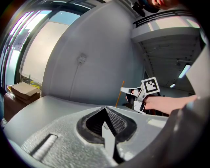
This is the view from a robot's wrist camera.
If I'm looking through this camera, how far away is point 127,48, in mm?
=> about 912 mm
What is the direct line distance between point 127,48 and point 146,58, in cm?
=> about 113.9 cm
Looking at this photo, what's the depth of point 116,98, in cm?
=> about 94.7 cm
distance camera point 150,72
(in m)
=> about 2.127 m
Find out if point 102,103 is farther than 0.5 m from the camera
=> yes
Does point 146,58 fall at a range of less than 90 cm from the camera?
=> no
